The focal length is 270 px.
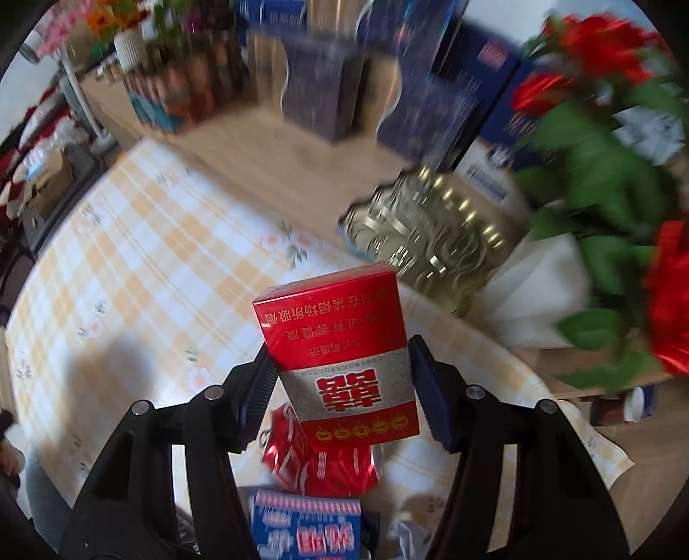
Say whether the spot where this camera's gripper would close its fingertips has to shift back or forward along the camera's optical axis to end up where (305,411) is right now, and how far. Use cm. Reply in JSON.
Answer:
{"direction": "back", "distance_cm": 2.5}

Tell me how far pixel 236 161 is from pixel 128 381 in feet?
1.082

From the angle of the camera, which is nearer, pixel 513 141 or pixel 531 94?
pixel 531 94

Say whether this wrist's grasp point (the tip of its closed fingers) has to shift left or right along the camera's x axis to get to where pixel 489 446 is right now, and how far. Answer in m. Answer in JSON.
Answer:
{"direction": "right", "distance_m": 0.032}

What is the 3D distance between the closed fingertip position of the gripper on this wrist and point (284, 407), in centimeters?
9.9

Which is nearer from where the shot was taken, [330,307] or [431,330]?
[330,307]

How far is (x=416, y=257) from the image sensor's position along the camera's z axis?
0.323 meters

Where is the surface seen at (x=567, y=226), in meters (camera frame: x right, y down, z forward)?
(0.185, -0.042, 0.160)

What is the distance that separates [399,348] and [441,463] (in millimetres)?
219

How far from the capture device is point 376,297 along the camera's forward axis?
0.291ft

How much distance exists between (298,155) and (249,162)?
75 millimetres

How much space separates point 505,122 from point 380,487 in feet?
1.604

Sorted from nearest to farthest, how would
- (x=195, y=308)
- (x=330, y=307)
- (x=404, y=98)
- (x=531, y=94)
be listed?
(x=330, y=307) → (x=531, y=94) → (x=195, y=308) → (x=404, y=98)

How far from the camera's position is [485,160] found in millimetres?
364

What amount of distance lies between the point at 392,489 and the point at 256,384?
22.5cm

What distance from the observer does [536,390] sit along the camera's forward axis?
0.246 metres

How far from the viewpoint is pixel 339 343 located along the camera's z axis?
9.3 cm

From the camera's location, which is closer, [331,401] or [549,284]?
[331,401]

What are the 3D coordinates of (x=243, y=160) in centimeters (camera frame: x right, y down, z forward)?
(-15.4, -17.5, 35.2)

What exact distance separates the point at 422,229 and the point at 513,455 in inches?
12.71

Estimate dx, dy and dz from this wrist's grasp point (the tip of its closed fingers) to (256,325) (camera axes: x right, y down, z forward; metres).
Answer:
(-0.086, 0.010, 0.111)

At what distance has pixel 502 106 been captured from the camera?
0.893ft

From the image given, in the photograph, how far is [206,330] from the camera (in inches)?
9.06

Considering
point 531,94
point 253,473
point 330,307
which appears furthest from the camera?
point 253,473

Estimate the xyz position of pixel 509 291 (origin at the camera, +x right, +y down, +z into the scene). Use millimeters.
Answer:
(189, 18, 264)

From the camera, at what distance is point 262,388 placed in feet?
0.264

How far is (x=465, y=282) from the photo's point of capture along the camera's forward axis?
1.060 feet
